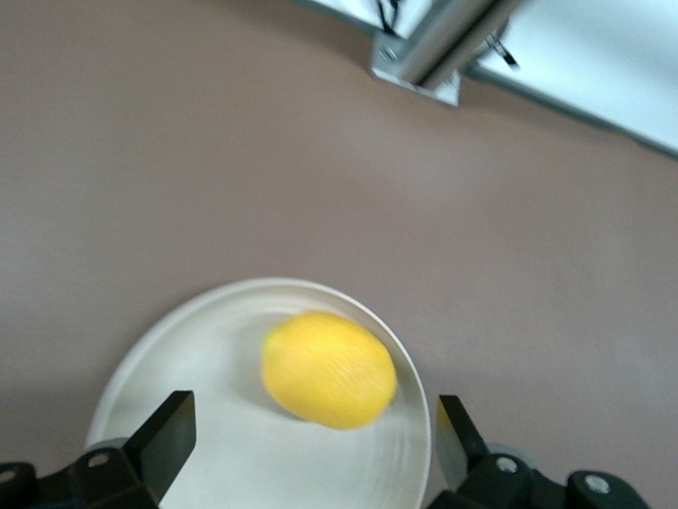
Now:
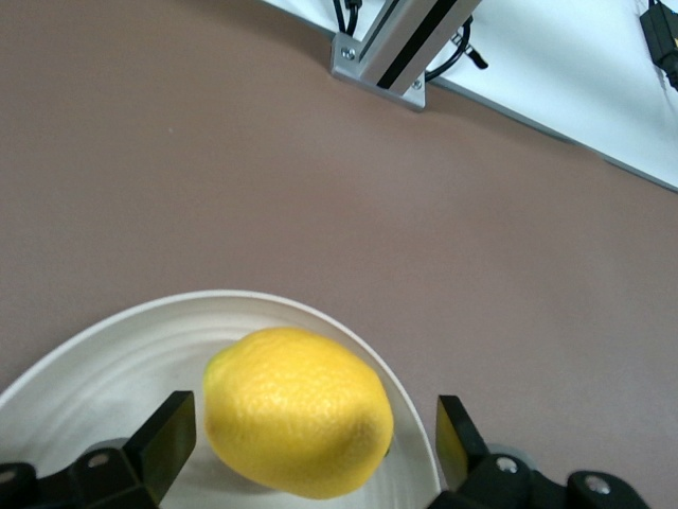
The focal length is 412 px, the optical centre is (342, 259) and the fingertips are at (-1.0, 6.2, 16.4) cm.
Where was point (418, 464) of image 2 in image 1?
[416, 411]
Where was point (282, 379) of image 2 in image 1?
[316, 352]
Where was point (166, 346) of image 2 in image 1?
[236, 317]
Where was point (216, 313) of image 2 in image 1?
[271, 294]
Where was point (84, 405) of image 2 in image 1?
[183, 358]
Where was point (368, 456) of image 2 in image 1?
[376, 407]
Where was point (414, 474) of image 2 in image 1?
[412, 418]
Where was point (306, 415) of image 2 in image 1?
[332, 378]
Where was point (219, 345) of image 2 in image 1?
[274, 316]
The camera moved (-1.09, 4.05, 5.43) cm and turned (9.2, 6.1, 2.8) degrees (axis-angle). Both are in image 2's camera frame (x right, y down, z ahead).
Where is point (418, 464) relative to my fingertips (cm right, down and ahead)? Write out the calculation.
In image 1: (416, 411)
Lens distortion: small
Without the rotation = (416, 411) rotated by (-9.2, -6.1, -2.8) degrees = (385, 486)
Disparity in x = 385 − 418 = -33 px
Pixels from centre = 385 − 342 = 43 px
Depth = (focal length × move right − pixels from centre × move ahead) ÷ disparity = (412 × (-1.09) − 43 × 5.43) ÷ (-33) = (-449.08 − 233.49) ÷ (-33) = -682.57 ÷ (-33) = 20.7 cm
Right of the camera = (x − centre x) × depth ÷ focal length = (418 − 342) × 20.7 ÷ 412 = 3.8 cm
Down from the camera = (y − centre y) × depth ÷ focal length = (464 − 259) × 20.7 ÷ 412 = 10.3 cm
Offset = (right, down, depth) − fingertips = (3.8, 10.3, 20.7) − (-1.0, 6.2, 16.4) = (4.8, 4.1, 4.3) cm
Would the fingertips close on that exact spot? no
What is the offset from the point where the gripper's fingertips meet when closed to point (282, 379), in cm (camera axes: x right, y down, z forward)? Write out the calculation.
In image 1: (316, 352)
Lens distortion: small
Without the rotation = (316, 352) rotated by (-9.2, -6.1, -2.8) degrees = (275, 429)
Disparity in y = 429 − 379 = 50 px
Pixels from centre = 429 − 259 = 170 px
Depth = (focal length × move down − pixels from centre × move ahead) ÷ disparity = (412 × 4.05 − 170 × 5.43) ÷ 50 = (1668.6 − 923.1) ÷ 50 = 745.5 ÷ 50 = 14.9 cm
Right of the camera = (x − centre x) × depth ÷ focal length = (282 − 342) × 14.9 ÷ 412 = -2.2 cm
Down from the camera = (y − centre y) × depth ÷ focal length = (379 − 259) × 14.9 ÷ 412 = 4.3 cm
Offset = (right, down, depth) − fingertips = (-2.2, 4.3, 14.9) − (-1.0, 6.2, 16.4) = (-1.2, -1.9, -1.5) cm
Would the fingertips close on that exact spot? no
